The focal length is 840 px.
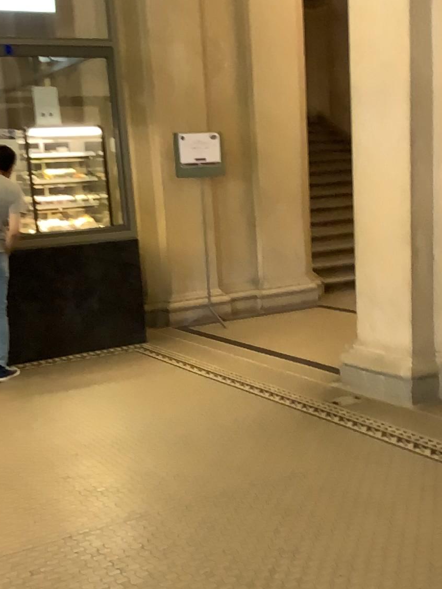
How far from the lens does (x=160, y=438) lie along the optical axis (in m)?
4.59

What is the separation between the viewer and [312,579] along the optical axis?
2873mm

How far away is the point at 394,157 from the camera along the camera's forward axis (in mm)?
4948

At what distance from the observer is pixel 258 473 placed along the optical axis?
3.96 metres

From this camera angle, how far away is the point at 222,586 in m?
2.86

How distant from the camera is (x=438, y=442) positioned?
418cm

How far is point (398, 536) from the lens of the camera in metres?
3.16

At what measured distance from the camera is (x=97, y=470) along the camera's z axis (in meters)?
4.16
